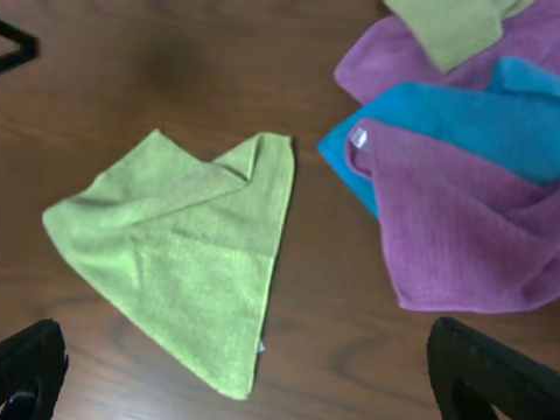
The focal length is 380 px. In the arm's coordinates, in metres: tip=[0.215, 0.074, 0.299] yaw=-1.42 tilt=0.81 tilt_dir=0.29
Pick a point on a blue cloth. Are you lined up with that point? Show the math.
Blue cloth: pixel (536, 124)
Where the gripper would land if lowered straight down: (287, 354)
Gap right in the picture ≈ 0.262 m
Gap up in the picture ≈ 0.217 m
Picture right, in the arm's axes = (cos(yaw), sin(yaw)) = (cos(-1.42), sin(-1.42)) = (0.150, -0.989)
Picture up, in the arm's axes = (-sin(yaw), cos(yaw)) = (0.989, 0.150)
Move = gap right * picture right + gap up * picture up = 0.262 * (0.150, -0.989) + 0.217 * (0.989, 0.150) = (0.254, -0.227) m
New position = tip + move = (0.215, 0.074) + (0.254, -0.227) = (0.469, -0.153) m
Distance to move = sqrt(0.254^2 + (-0.227)^2) = 0.341 m
Lined up (within 0.02 m)? 0.341 >= 0.02, so no
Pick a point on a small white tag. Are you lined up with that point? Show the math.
Small white tag: pixel (358, 138)
Where the gripper would land if lowered straight down: (287, 354)
Gap right in the picture ≈ 0.090 m
Gap up in the picture ≈ 0.227 m
Picture right, in the arm's axes = (cos(yaw), sin(yaw)) = (cos(-1.42), sin(-1.42)) = (0.150, -0.989)
Picture up, in the arm's axes = (-sin(yaw), cos(yaw)) = (0.989, 0.150)
Move = gap right * picture right + gap up * picture up = 0.090 * (0.150, -0.989) + 0.227 * (0.989, 0.150) = (0.238, -0.055) m
New position = tip + move = (0.215, 0.074) + (0.238, -0.055) = (0.453, 0.019) m
Distance to move = sqrt(0.238^2 + (-0.055)^2) = 0.244 m
Lined up (within 0.02 m)? 0.244 >= 0.02, so no
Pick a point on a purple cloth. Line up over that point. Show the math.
Purple cloth: pixel (494, 245)
Where the gripper would land if lowered straight down: (287, 354)
Gap right in the picture ≈ 0.197 m
Gap up in the picture ≈ 0.094 m
Picture right, in the arm's axes = (cos(yaw), sin(yaw)) = (cos(-1.42), sin(-1.42)) = (0.150, -0.989)
Picture up, in the arm's axes = (-sin(yaw), cos(yaw)) = (0.989, 0.150)
Move = gap right * picture right + gap up * picture up = 0.197 * (0.150, -0.989) + 0.094 * (0.989, 0.150) = (0.123, -0.181) m
New position = tip + move = (0.215, 0.074) + (0.123, -0.181) = (0.338, -0.107) m
Distance to move = sqrt(0.123^2 + (-0.181)^2) = 0.219 m
Lined up to begin with (within 0.02 m)? 0.219 >= 0.02, so no
